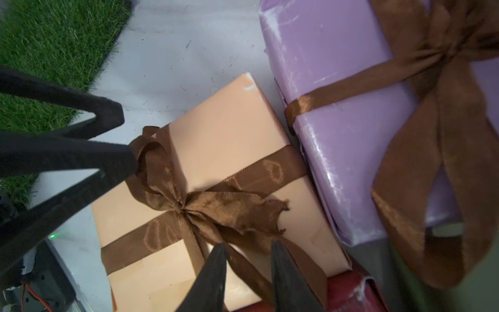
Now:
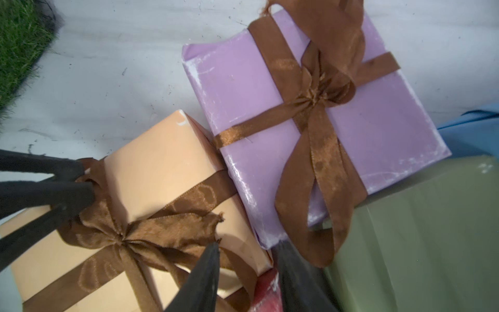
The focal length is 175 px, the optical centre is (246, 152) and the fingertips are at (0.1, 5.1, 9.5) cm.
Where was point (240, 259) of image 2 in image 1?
[304, 253]
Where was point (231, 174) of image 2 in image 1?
[310, 147]
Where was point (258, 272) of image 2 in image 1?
[328, 271]
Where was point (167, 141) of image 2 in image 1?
[232, 108]
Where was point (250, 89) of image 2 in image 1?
[345, 41]
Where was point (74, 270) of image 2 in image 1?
[141, 227]
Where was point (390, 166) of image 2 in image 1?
out of view
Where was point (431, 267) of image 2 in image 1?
out of view
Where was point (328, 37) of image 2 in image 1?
out of view
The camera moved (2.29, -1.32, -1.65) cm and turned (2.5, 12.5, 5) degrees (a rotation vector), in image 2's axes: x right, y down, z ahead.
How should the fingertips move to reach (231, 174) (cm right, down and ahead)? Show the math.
In image 1: (310, 147)
Lens distortion: small
Corrected for the turn = (310, 147) rotated by (-2.5, -12.5, -5) degrees = (269, 151)
Shift in x = 269 - 231 = 38 px
Pixels from centre = 269 - 246 = 23 px
Depth = (focal length * move right - pixels from centre * move ahead) / shift = (175 * 2.29 - 23 * (-1.65)) / 38 = (400.75 - (-37.95)) / 38 = 438.7 / 38 = 11.5 cm
Right of the camera ≈ -1.0 cm
Down from the camera ≈ 1.3 cm
From the fingertips = (right, down, depth) - fingertips = (-1.0, 1.3, 11.5) - (0.1, 5.1, 9.5) = (-1.1, -3.8, 2.0) cm
Between the fingers? no
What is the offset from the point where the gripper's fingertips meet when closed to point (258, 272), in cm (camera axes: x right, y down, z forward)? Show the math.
In image 1: (328, 271)
Lens distortion: small
Corrected for the turn = (328, 271) rotated by (-2.5, -12.5, -5) degrees = (296, 267)
Shift in x = 296 - 258 = 38 px
Pixels from centre = 296 - 246 = 50 px
Depth = (focal length * move right - pixels from centre * move ahead) / shift = (175 * 2.29 - 50 * (-1.65)) / 38 = (400.75 - (-82.5)) / 38 = 483.25 / 38 = 12.7 cm
Right of the camera ≈ 0.9 cm
Down from the camera ≈ 8.1 cm
From the fingertips = (right, down, depth) - fingertips = (0.9, 8.1, 12.7) - (0.1, 5.1, 9.5) = (0.8, 3.0, 3.2) cm
Between the fingers? no
